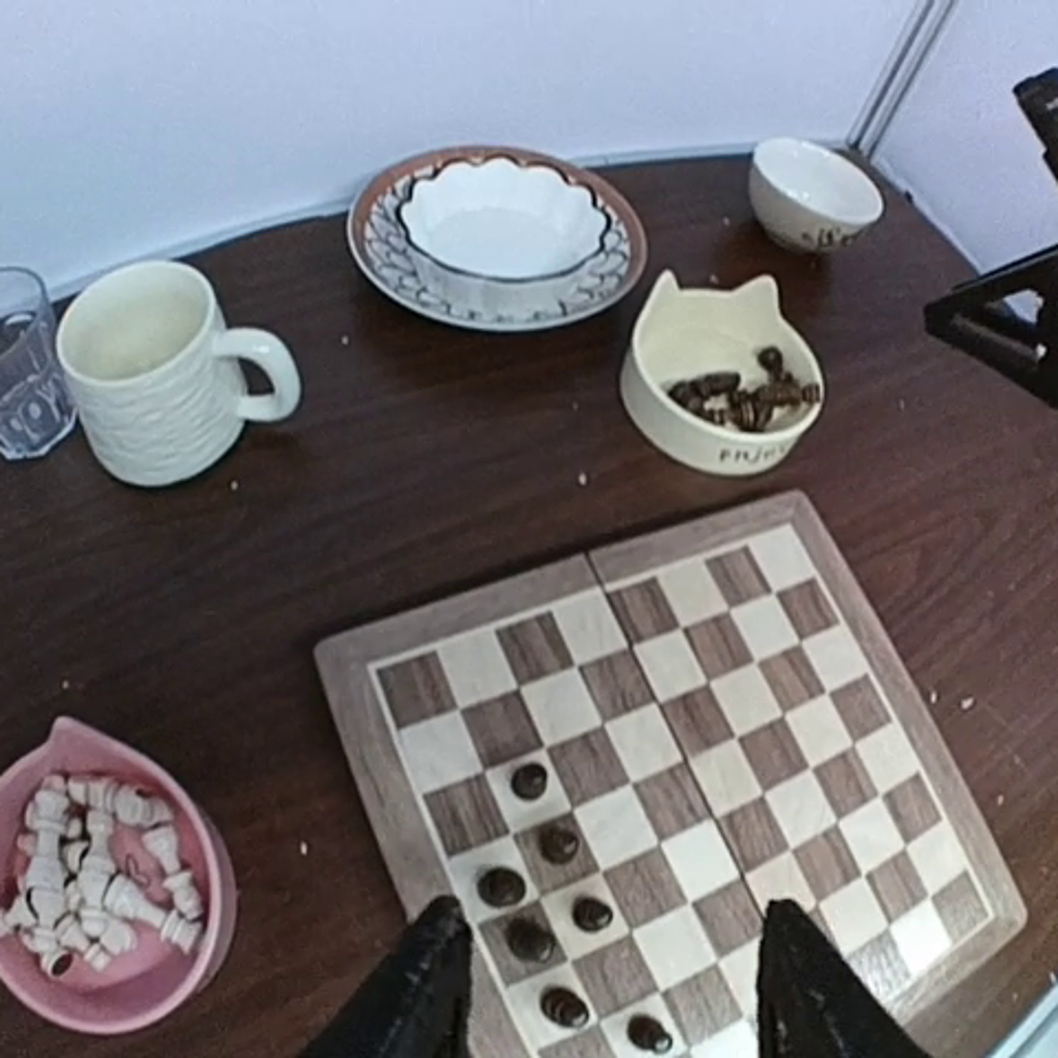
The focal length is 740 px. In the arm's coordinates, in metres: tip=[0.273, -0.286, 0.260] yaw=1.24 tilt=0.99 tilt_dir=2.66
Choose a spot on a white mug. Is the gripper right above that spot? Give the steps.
White mug: pixel (144, 391)
Where the gripper would land: (496, 947)
Error right in the image: about -0.198 m
Error up in the image: about 0.223 m
Image right, in the arm's axes = (cos(yaw), sin(yaw)) = (cos(1.24), sin(1.24)) = (0.325, 0.946)
Image up, in the arm's axes = (-sin(yaw), cos(yaw)) = (-0.946, 0.325)
Move = error right * image right + error up * image up = -0.198 * (0.325, 0.946) + 0.223 * (-0.946, 0.325) = (-0.275, -0.115) m
Goal = tip + move = (0.273, -0.286) + (-0.275, -0.115) = (-0.002, -0.401) m
Length of the move = sqrt((-0.275)^2 + (-0.115)^2) = 0.298 m
Lined up (within 0.02 m)? 0.298 >= 0.02, so no
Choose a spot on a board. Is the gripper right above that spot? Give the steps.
Board: pixel (704, 682)
Where the gripper would land: (496, 947)
Error right in the image: about 0.094 m
Error up in the image: about 0.130 m
Image right, in the arm's axes = (cos(yaw), sin(yaw)) = (cos(1.24), sin(1.24)) = (0.325, 0.946)
Image up, in the arm's axes = (-sin(yaw), cos(yaw)) = (-0.946, 0.325)
Move = error right * image right + error up * image up = 0.094 * (0.325, 0.946) + 0.130 * (-0.946, 0.325) = (-0.092, 0.131) m
Goal = tip + move = (0.273, -0.286) + (-0.092, 0.131) = (0.181, -0.155) m
Length of the move = sqrt((-0.092)^2 + 0.131^2) = 0.160 m
Lined up (within 0.02 m)? 0.160 >= 0.02, so no
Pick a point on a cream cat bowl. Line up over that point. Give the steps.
Cream cat bowl: pixel (688, 331)
Where the gripper would land: (496, 947)
Error right in the image: about 0.101 m
Error up in the image: about 0.380 m
Image right, in the arm's axes = (cos(yaw), sin(yaw)) = (cos(1.24), sin(1.24)) = (0.325, 0.946)
Image up, in the arm's axes = (-sin(yaw), cos(yaw)) = (-0.946, 0.325)
Move = error right * image right + error up * image up = 0.101 * (0.325, 0.946) + 0.380 * (-0.946, 0.325) = (-0.327, 0.219) m
Goal = tip + move = (0.273, -0.286) + (-0.327, 0.219) = (-0.054, -0.067) m
Length of the move = sqrt((-0.327)^2 + 0.219^2) = 0.394 m
Already lined up (within 0.02 m)? 0.394 >= 0.02, so no
